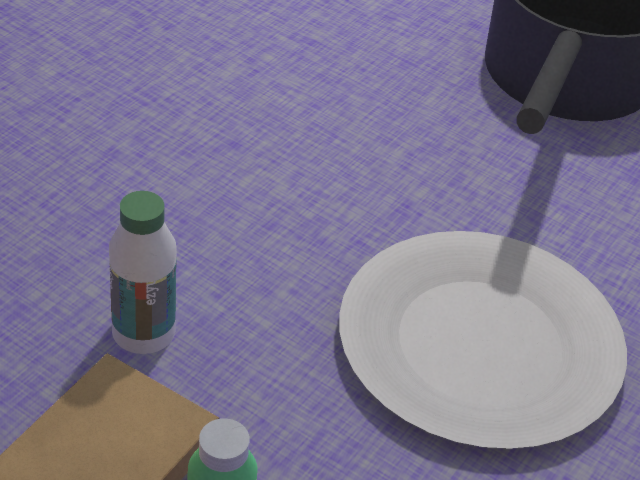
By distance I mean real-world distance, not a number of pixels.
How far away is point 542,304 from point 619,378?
0.092 m

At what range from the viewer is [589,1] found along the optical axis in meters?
1.298

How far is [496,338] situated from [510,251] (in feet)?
0.290

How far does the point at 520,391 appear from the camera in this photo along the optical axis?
0.957 metres

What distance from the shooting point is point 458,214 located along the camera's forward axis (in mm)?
1095

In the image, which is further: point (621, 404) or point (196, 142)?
point (196, 142)

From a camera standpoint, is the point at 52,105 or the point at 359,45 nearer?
the point at 52,105

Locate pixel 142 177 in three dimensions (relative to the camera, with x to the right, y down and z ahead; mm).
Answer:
(-148, -52, 1095)

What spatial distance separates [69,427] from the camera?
2.868 feet

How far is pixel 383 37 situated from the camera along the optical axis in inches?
49.94

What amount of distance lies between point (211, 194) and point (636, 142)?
39.0 centimetres

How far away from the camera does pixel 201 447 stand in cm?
78.1

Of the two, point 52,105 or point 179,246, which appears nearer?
point 179,246

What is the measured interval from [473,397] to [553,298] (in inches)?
4.80

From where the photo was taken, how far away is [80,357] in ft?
3.118

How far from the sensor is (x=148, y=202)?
2.920ft

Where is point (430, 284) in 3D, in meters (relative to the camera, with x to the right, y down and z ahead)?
(0.086, 0.035, 1.026)
